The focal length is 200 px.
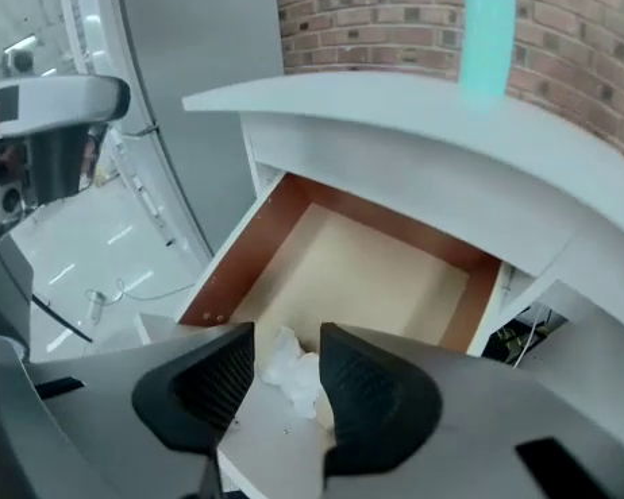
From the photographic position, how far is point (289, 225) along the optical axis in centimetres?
33.9

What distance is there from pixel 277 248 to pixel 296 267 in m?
0.046

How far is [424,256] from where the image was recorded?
0.992 ft

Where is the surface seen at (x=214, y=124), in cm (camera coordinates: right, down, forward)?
(-27.5, -35.2, 47.1)

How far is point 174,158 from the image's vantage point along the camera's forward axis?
0.427 meters

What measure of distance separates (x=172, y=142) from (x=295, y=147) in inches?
17.12

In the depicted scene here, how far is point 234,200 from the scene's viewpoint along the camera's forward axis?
66.6 cm

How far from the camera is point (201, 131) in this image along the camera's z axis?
45.3 centimetres

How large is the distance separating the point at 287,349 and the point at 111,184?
1773 millimetres

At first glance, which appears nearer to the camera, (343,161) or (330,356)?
(330,356)

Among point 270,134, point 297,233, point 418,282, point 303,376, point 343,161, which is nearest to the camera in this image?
point 343,161

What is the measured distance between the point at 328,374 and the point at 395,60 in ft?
2.317

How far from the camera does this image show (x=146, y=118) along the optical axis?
32.2 centimetres

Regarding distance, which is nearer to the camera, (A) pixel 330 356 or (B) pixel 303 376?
(A) pixel 330 356

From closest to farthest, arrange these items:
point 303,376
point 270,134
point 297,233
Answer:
point 270,134
point 303,376
point 297,233

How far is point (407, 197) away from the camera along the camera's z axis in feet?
0.477

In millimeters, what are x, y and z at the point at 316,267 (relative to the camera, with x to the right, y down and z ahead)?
(8, 29, 321)

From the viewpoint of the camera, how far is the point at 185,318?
0.755 ft

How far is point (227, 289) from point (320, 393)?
184mm

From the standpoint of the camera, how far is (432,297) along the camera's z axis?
28.1 cm

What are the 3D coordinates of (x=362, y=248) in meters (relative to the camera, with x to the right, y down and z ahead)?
(0.080, 0.000, 0.322)

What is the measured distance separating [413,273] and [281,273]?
20.4 centimetres

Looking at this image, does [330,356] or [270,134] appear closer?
[330,356]
